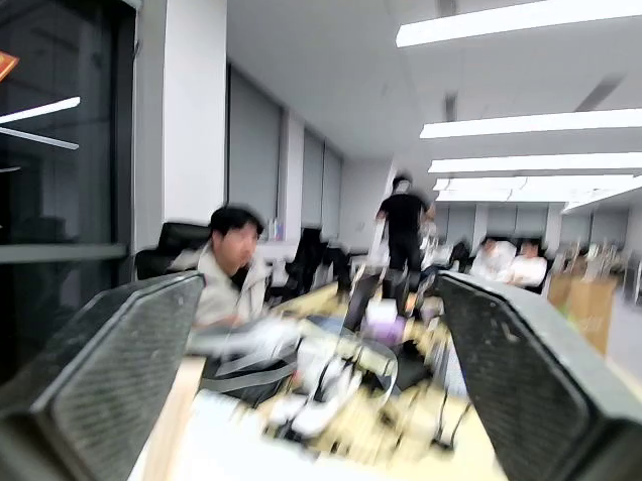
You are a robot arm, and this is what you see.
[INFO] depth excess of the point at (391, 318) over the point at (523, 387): 1043 mm.
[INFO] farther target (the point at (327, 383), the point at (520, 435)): The point at (327, 383).
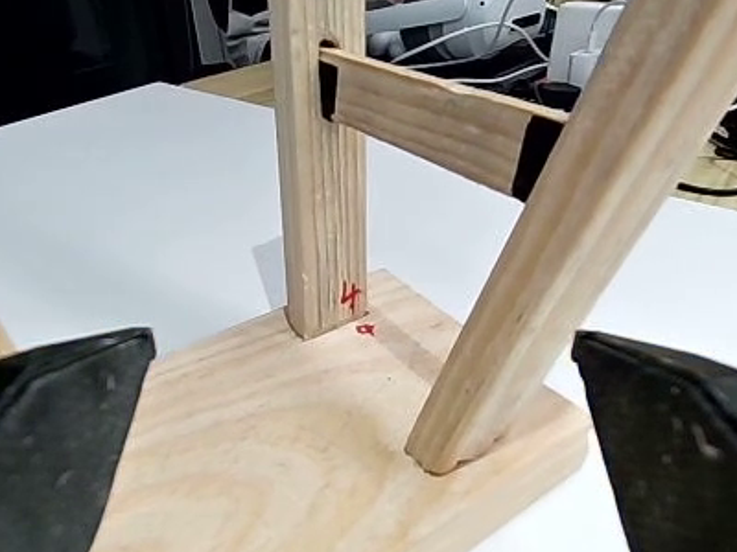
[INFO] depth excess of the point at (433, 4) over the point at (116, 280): 303 mm.
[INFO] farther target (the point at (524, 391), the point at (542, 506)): The point at (542, 506).
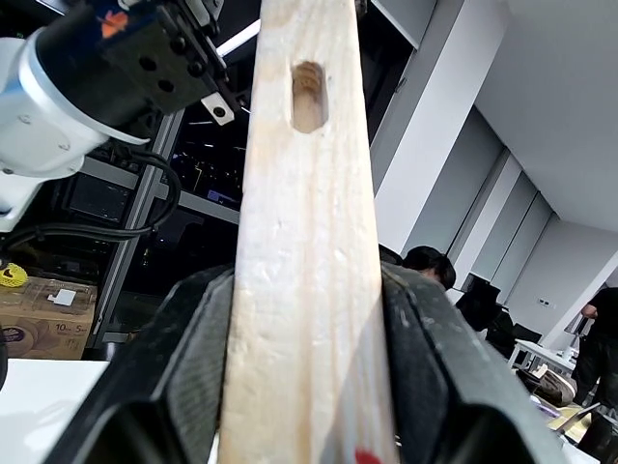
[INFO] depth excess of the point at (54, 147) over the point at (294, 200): 72 mm.
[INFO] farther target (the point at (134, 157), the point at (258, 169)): The point at (134, 157).
